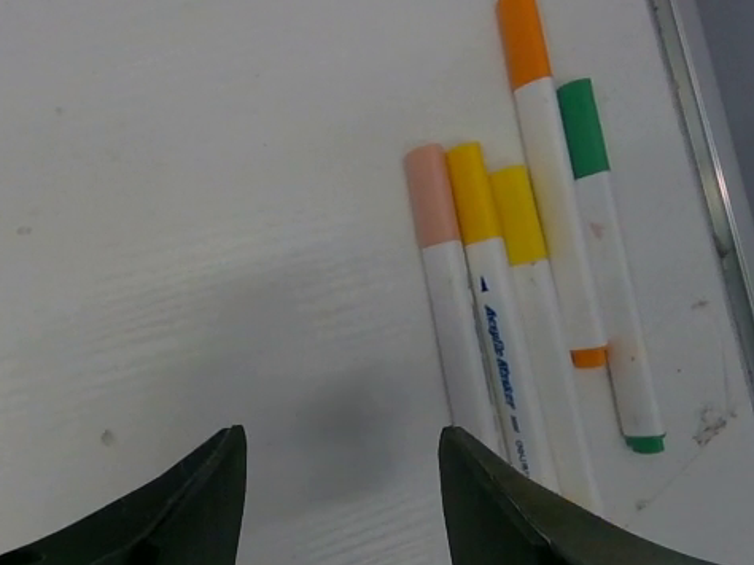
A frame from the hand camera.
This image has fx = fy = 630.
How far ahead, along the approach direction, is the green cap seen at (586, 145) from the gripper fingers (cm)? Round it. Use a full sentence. The along-axis distance from the fingertips to the green cap seen at (586, 145) works out to 9 centimetres.
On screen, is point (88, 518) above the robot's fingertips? No.
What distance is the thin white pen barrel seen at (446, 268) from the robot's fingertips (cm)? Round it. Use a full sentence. The thin white pen barrel seen at (446, 268) is located 7 centimetres from the end effector's fingertips.
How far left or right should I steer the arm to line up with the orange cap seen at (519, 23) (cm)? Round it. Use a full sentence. Measured left/right from the fingertips, the orange cap seen at (519, 23) sits 5 centimetres right.
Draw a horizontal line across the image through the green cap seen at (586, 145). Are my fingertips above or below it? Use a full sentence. In the image, the fingertips are below the green cap seen at (586, 145).
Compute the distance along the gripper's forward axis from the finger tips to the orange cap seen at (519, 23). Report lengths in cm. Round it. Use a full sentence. For the fingertips to be even with the orange cap seen at (519, 23), the arm must advance 12 centimetres.
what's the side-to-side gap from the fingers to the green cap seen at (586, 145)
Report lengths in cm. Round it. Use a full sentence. Measured left/right from the fingertips, the green cap seen at (586, 145) sits 8 centimetres right.
